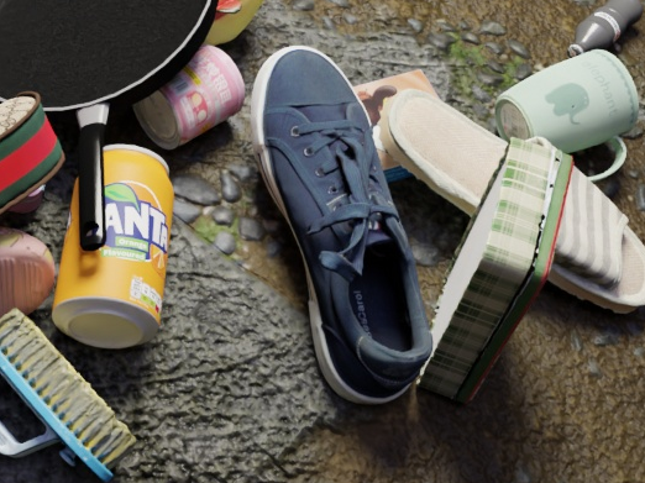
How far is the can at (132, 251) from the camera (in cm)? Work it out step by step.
Endpoints: (127, 144), (101, 348)
True size ≈ 15.6 cm
Size in pixels = √((127 − 101)² + (348 − 144)²) = 206 px
Focal length ≈ 1130 px
Depth = focal length × true size ÷ size in pixels = 1130 × 15.6 ÷ 206 = 85.6 cm
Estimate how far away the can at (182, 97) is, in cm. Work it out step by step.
Endpoints: (150, 138), (236, 65)
True size ≈ 9.6 cm
Size in pixels = √((236 − 150)² + (138 − 65)²) = 113 px
Depth = focal length × true size ÷ size in pixels = 1130 × 9.6 ÷ 113 = 96.0 cm
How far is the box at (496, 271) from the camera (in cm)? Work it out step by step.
Endpoints: (555, 146), (443, 396)
True size ≈ 20.1 cm
Size in pixels = √((555 − 443)² + (396 − 146)²) = 274 px
Depth = focal length × true size ÷ size in pixels = 1130 × 20.1 ÷ 274 = 82.9 cm
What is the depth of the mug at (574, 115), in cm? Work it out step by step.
Endpoints: (493, 114), (638, 114)
True size ≈ 13.1 cm
Size in pixels = 638 − 493 = 145 px
Depth = focal length × true size ÷ size in pixels = 1130 × 13.1 ÷ 145 = 102.1 cm
